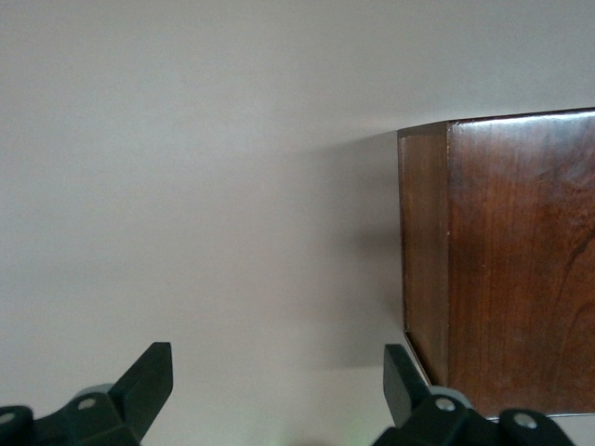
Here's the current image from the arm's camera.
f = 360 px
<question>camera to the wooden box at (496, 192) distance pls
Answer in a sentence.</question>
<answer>In camera coordinates, the wooden box has a depth of 36.4 cm.</answer>
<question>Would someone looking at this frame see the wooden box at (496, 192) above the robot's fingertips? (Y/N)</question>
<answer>Y.</answer>
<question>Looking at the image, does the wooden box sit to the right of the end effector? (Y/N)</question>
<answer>Y</answer>
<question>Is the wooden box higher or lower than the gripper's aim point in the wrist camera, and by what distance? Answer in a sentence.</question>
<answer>In the tool frame, the wooden box's up/down displacement from the approach line is 7.9 cm up.</answer>
